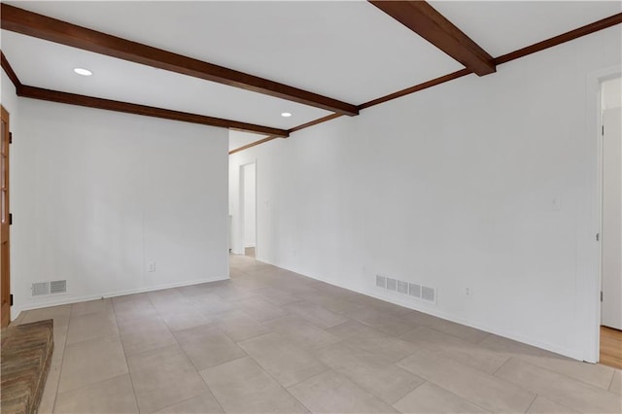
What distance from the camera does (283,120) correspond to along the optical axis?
17.1 feet

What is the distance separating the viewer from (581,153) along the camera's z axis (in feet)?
8.36

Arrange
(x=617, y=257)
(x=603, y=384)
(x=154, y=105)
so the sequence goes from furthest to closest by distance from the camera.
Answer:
(x=154, y=105)
(x=617, y=257)
(x=603, y=384)

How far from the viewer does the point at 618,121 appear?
10.6 feet

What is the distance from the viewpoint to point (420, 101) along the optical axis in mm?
3725

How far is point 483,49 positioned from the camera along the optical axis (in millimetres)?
2836

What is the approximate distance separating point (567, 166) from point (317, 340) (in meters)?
2.71

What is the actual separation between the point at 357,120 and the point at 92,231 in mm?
4067

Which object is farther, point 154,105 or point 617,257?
point 154,105

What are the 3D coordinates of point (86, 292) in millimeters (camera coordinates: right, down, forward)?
(-3055, 1155, 4164)

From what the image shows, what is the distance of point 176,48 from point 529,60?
10.6 feet

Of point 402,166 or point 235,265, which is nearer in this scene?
point 402,166

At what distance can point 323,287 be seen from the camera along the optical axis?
191 inches

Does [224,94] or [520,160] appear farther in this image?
[224,94]

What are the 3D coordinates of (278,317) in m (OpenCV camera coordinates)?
(-0.38, 1.28, 3.56)

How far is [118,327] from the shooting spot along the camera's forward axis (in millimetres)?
3252

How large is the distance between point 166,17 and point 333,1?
50.1 inches

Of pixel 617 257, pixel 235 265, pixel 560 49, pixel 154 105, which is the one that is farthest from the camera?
pixel 235 265

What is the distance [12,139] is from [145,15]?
2.57 meters

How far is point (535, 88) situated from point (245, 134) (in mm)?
4817

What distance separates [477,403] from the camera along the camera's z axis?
2.01 meters

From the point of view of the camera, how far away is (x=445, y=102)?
346 cm

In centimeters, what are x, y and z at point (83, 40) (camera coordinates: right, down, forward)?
(-182, -133, 245)
